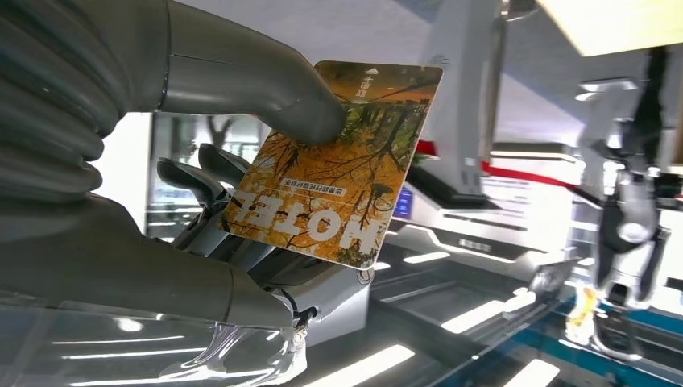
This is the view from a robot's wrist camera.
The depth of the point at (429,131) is 4.4 ft.
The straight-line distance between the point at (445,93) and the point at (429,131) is 0.5 ft.
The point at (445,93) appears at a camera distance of 4.2 ft.
